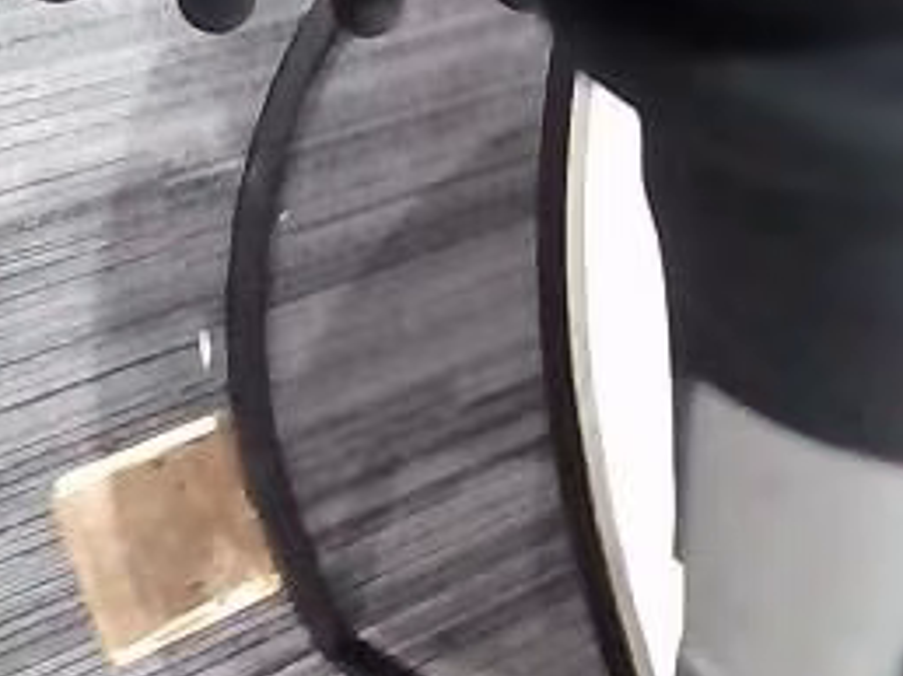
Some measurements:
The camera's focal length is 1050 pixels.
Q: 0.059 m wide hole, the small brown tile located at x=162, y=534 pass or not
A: no
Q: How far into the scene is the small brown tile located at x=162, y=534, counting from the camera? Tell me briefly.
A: It's 0.568 m away.
